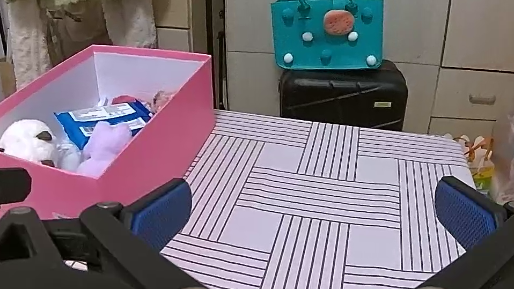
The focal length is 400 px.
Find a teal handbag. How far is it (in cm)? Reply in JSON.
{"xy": [323, 27], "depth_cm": 104.6}
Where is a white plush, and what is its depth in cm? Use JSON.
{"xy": [24, 140], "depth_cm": 34.5}
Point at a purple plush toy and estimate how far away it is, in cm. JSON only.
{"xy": [108, 140], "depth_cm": 39.4}
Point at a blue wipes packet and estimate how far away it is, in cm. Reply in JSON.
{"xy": [78, 123], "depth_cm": 42.5}
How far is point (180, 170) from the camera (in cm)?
44.5
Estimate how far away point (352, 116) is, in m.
1.092
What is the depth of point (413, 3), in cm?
117.6
